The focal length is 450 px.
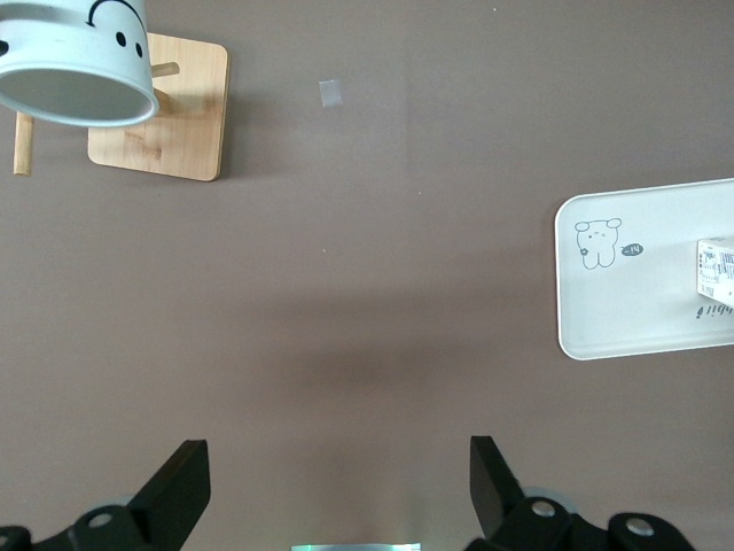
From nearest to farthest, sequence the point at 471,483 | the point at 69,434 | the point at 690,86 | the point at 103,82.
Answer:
the point at 471,483, the point at 103,82, the point at 690,86, the point at 69,434

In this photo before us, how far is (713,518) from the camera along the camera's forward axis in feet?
2.120

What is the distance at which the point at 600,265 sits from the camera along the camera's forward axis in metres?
0.575

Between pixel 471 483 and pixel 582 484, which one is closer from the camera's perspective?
pixel 471 483

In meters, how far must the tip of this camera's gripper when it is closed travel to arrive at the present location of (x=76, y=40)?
0.279

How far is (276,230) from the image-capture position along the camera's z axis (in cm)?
57.0

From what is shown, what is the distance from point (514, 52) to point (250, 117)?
0.329 m

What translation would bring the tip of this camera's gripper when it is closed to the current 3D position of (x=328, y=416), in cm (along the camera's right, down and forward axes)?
(-4.8, 12.6, 45.1)

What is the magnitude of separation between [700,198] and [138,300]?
2.424 feet

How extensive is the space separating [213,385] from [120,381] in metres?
0.129

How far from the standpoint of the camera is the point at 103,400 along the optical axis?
0.612 m

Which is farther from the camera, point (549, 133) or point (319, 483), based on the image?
point (319, 483)

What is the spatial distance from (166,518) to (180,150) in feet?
1.675

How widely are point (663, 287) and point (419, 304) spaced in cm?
32.3

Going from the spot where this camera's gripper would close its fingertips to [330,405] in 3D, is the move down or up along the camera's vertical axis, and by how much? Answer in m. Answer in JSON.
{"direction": "down", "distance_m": 0.111}

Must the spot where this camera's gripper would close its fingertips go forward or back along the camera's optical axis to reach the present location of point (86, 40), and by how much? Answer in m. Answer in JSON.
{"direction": "forward", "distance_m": 0.100}

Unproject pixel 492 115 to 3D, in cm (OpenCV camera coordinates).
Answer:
(15.0, -20.2, 54.3)

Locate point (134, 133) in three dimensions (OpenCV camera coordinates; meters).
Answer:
(-0.288, -0.179, 0.538)

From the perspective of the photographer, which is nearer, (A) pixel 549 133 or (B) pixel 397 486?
(A) pixel 549 133

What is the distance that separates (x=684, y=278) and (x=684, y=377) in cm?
14.0

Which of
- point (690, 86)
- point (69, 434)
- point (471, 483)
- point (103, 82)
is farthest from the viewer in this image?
point (69, 434)

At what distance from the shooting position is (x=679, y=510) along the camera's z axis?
644 mm

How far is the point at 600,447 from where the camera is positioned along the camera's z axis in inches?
24.60

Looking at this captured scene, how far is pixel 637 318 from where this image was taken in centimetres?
58.8

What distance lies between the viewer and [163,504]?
0.385 ft

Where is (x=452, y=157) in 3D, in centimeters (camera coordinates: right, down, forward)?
(10.2, -15.2, 55.3)

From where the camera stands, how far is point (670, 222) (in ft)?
1.852
